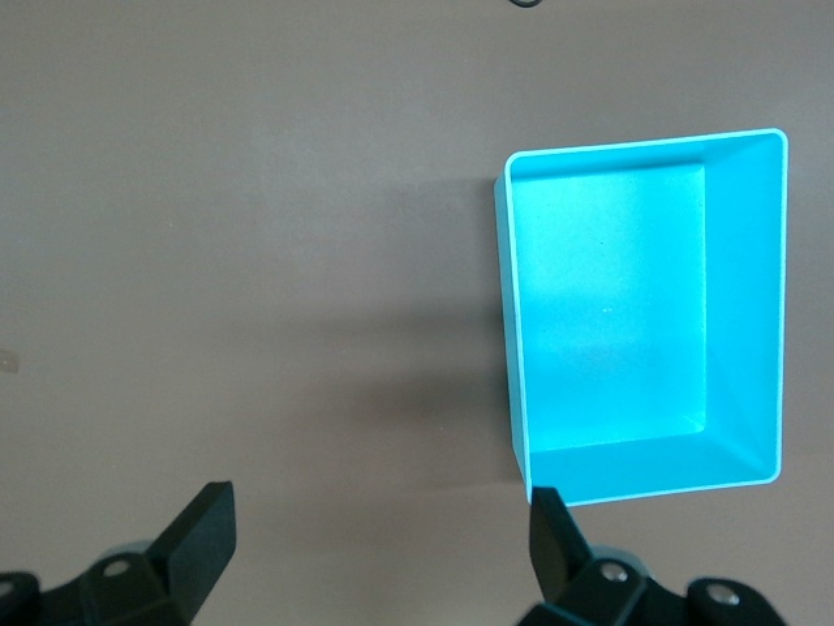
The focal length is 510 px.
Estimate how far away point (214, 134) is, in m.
0.494
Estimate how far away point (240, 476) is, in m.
0.550
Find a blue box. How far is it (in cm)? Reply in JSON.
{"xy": [641, 251], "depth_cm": 53.0}
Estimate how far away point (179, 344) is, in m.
0.525
